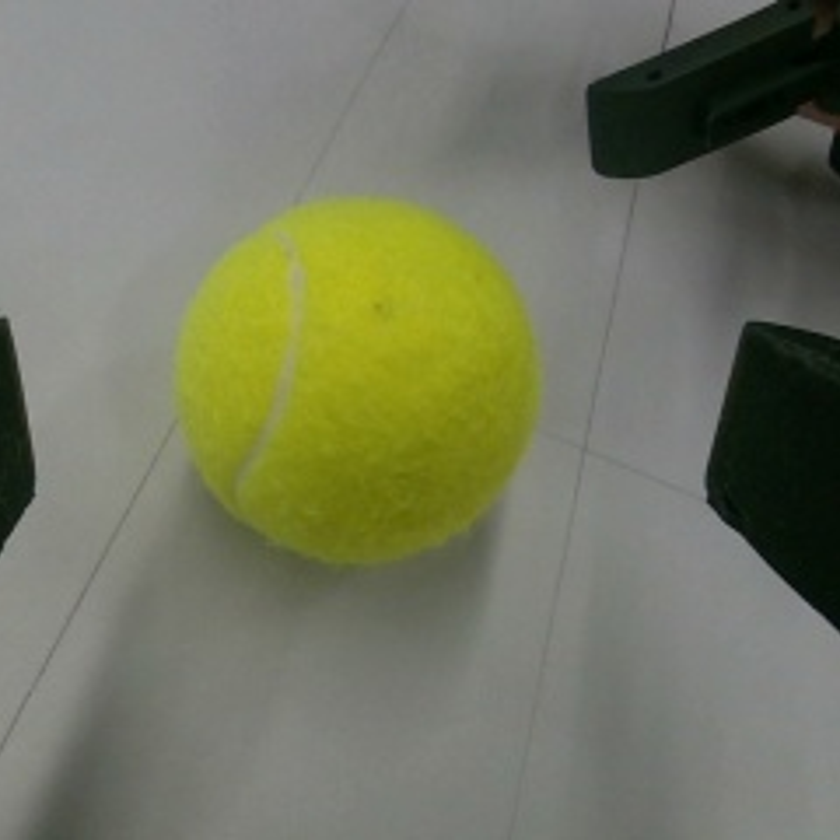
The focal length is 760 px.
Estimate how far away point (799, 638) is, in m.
0.17
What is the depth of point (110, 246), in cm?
18.8
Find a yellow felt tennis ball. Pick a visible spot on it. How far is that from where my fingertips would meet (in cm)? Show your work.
Where the fingertips would meet: pixel (355, 387), depth ~ 10.8 cm
Yellow felt tennis ball: pixel (355, 376), depth ~ 11.1 cm
Forward = object depth - fingertip depth = 11.1 - 10.8 = 0.3 cm
Right of the fingertips ~ 0.0 cm
Down from the fingertips ~ -0.2 cm
Total distance = sqrt(forward**2 + right**2 + down**2) = sqrt(0.3**2 + 0.0**2 + (-0.2)**2) = 0.4 cm
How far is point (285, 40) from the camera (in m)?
0.24
